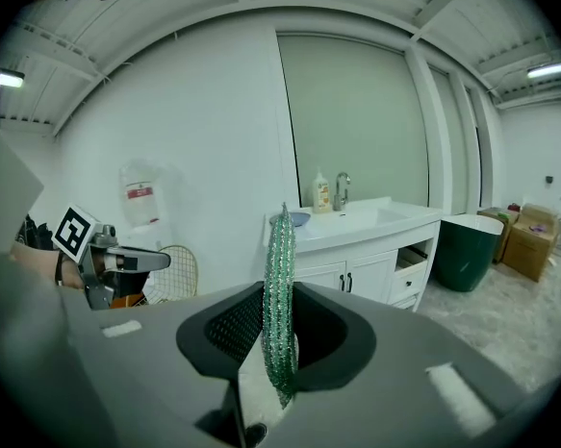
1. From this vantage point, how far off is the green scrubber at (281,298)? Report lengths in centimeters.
9.8 centimeters.
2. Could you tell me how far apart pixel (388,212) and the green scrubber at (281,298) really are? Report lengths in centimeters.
100.9 centimeters.
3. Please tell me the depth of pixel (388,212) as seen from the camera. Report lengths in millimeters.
814 millimeters.
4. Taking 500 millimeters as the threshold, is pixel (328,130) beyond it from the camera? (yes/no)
Yes.
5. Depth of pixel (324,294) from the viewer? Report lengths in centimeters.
8.8 centimeters.
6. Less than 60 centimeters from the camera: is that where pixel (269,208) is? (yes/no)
No.
